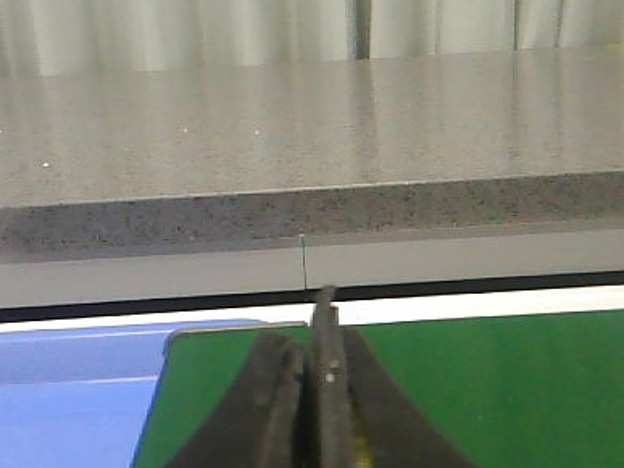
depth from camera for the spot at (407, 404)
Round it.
Estimated at 9 cm.
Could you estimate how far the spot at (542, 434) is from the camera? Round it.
About 35 cm.
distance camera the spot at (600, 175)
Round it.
About 59 cm from the camera.
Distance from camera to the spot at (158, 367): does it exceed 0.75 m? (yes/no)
no
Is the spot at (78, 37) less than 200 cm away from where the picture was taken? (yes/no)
yes
